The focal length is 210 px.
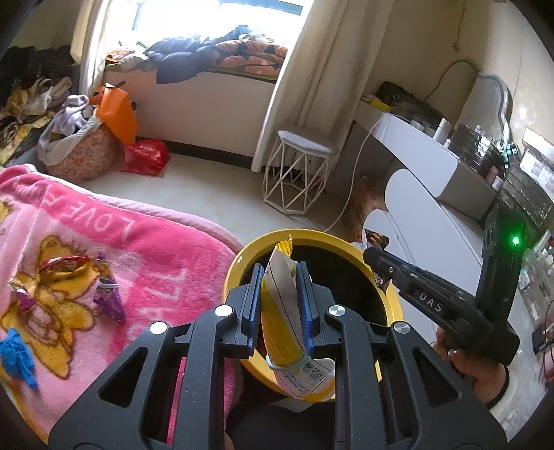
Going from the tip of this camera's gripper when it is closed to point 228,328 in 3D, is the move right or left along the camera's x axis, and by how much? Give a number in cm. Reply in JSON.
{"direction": "left", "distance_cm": 1.9}

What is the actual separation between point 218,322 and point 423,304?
127mm

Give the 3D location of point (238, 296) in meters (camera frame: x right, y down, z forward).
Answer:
(-0.018, 0.035, 0.093)

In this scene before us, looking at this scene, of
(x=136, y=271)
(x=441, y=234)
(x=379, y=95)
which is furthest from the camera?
(x=379, y=95)

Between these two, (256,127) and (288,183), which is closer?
(256,127)

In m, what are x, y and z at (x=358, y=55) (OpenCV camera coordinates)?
(0.472, -0.955, 0.893)

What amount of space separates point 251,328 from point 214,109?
144.8 cm

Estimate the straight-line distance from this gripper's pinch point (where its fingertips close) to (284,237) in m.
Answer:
0.21

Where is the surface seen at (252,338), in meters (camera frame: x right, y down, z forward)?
(-0.009, 0.045, 0.072)

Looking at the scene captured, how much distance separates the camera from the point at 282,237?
13.35 inches

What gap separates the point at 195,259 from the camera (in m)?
0.28

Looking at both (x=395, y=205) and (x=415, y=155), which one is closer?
(x=415, y=155)

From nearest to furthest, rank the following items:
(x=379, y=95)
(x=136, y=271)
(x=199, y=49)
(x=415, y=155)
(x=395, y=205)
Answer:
(x=136, y=271) < (x=415, y=155) < (x=395, y=205) < (x=199, y=49) < (x=379, y=95)

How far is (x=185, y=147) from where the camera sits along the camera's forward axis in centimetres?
140.9

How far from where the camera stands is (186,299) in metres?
0.24

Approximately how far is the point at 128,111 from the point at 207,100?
551mm

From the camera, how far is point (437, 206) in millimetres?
478

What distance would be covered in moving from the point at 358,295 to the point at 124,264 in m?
0.39

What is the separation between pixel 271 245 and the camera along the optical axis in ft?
1.06

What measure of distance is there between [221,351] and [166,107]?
5.215ft

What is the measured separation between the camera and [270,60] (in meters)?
1.02

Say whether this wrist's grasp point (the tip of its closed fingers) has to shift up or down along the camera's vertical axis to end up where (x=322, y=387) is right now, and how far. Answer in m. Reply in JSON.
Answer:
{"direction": "down", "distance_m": 0.066}

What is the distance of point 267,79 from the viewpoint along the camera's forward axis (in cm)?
109.8

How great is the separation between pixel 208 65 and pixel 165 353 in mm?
1444

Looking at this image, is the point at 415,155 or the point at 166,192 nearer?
the point at 415,155

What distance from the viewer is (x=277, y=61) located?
1.02 m

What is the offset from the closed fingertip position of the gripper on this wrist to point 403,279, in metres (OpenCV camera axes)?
(0.098, 0.011, 0.009)
